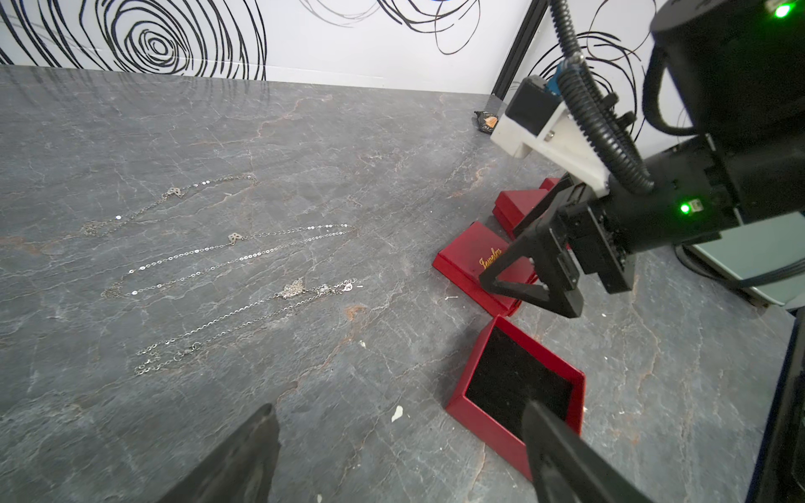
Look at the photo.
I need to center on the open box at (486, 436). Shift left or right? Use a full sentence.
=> To bring the tool in line with the open box at (486, 436), nudge it right.
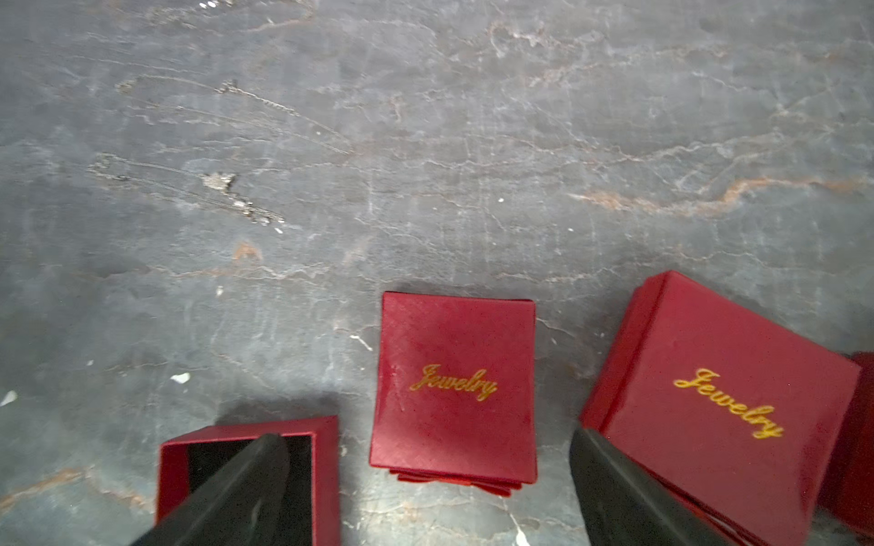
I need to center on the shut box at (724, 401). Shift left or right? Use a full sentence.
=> To bring the tool in line with the shut box at (724, 401), nudge it right.
